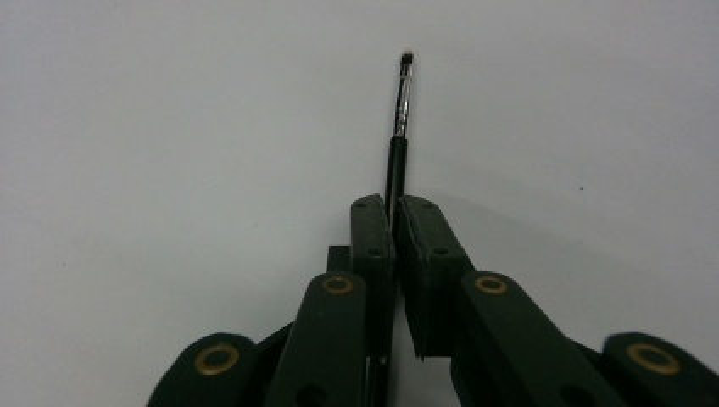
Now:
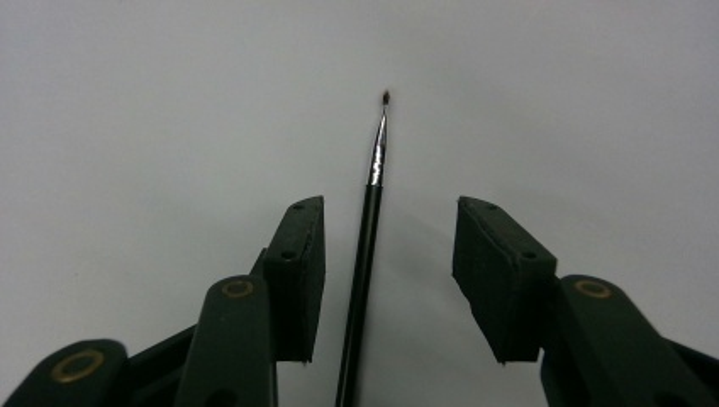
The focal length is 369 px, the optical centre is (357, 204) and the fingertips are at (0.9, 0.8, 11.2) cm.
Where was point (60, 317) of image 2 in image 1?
[43, 312]
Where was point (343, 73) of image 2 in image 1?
[361, 40]
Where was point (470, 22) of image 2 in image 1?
out of view
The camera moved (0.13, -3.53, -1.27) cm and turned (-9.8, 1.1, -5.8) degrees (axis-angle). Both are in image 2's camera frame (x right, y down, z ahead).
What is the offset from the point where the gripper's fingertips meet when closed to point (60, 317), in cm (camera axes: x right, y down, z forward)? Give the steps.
In image 1: (43, 312)
Lens distortion: small
With the camera's turn undone = (43, 312) rotated by (9.8, -1.1, 5.8) degrees = (33, 216)
Disparity in y = 216 − 317 = -101 px
Pixels from centre = 216 − 204 = 12 px
Depth = (focal length × move down − pixels from centre × move ahead) ÷ disparity = (369 × (-3.53) − 12 × (-1.27)) ÷ (-101) = (-1302.57 − (-15.24)) ÷ (-101) = -1287.33 ÷ (-101) = 12.7 cm
Right of the camera ≈ -10.4 cm
Down from the camera ≈ 4.0 cm
Offset = (right, down, depth) − fingertips = (-10.4, 4.0, 12.7) − (0.9, 0.8, 11.2) = (-11.3, 3.2, 1.5) cm
Between the fingers? no
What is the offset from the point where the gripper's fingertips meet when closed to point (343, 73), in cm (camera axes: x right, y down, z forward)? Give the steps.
In image 1: (361, 40)
Lens distortion: small
With the camera's turn undone = (361, 40) rotated by (9.8, -1.1, 5.8) degrees = (376, -41)
Disparity in y = -41 − 73 = -114 px
Pixels from centre = -41 − 204 = -245 px
Depth = (focal length × move down − pixels from centre × move ahead) ÷ disparity = (369 × (-3.53) − (-245) × (-1.27)) ÷ (-114) = (-1302.57 − 311.15) ÷ (-114) = -1613.72 ÷ (-114) = 14.2 cm
Right of the camera = (x − centre x) × depth ÷ focal length = (343 − 357) × 14.2 ÷ 369 = -0.5 cm
Down from the camera = (y − centre y) × depth ÷ focal length = (73 − 204) × 14.2 ÷ 369 = -5.0 cm
Offset = (right, down, depth) − fingertips = (-0.5, -5.0, 14.2) − (0.9, 0.8, 11.2) = (-1.4, -5.8, 3.0) cm
Between the fingers? no
